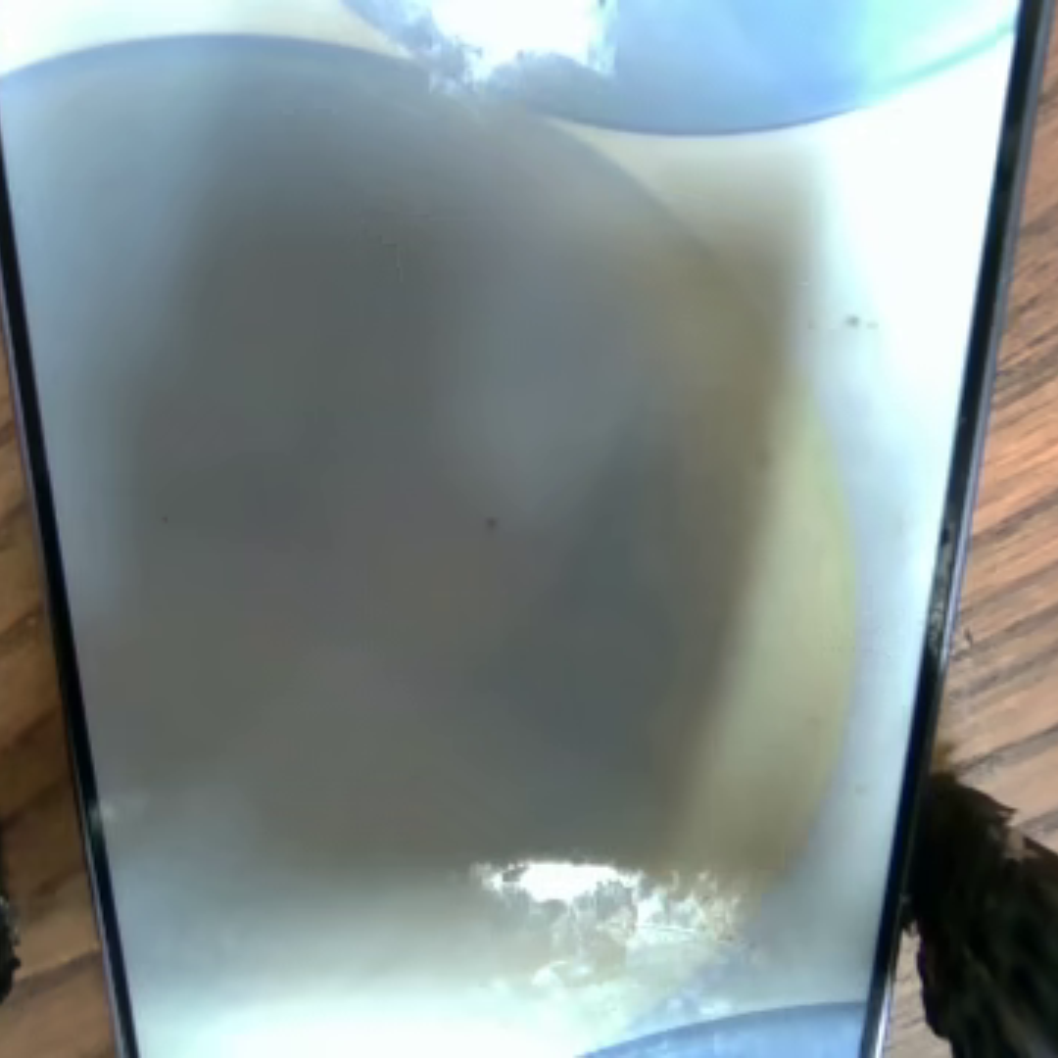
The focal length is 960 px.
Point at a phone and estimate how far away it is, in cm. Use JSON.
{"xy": [506, 283], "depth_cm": 7.8}
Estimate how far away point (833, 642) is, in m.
0.088
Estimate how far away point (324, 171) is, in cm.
7.5
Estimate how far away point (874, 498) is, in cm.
8.4
